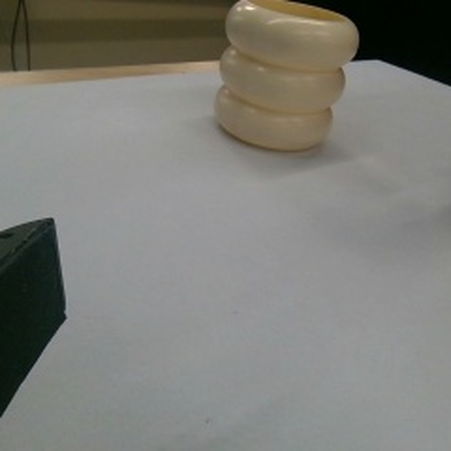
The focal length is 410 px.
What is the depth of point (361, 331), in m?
0.190
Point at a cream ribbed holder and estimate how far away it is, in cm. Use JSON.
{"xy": [294, 40], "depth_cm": 28.1}
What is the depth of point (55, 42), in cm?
140.2
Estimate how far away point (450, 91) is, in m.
0.568
